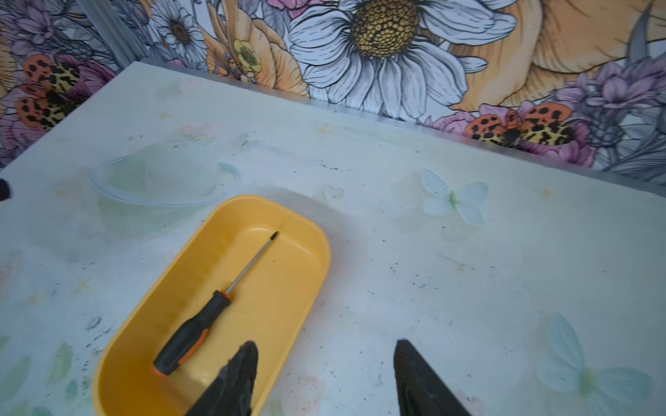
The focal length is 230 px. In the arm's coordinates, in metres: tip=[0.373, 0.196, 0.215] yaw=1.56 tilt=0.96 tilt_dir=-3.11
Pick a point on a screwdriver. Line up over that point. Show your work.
Screwdriver: pixel (186, 341)
Spot straight below the gripper: (335, 349)
Gap right in the picture ≈ -0.169 m
Gap up in the picture ≈ 0.009 m
Picture right, in the arm's axes = (cos(yaw), sin(yaw)) = (cos(1.56), sin(1.56)) = (0.011, 1.000)
Picture up, in the arm's axes = (-sin(yaw), cos(yaw)) = (-1.000, 0.011)
Move = gap right × picture right + gap up × picture up = -0.169 × (0.011, 1.000) + 0.009 × (-1.000, 0.011) = (-0.011, -0.169) m
Target = tip + move = (0.373, 0.196) + (-0.011, -0.169) = (0.362, 0.027) m
Distance to move = √((-0.011)² + (-0.169)²) = 0.169 m
Lined up to begin with (within 0.02 m)? 0.169 ≥ 0.02, so no
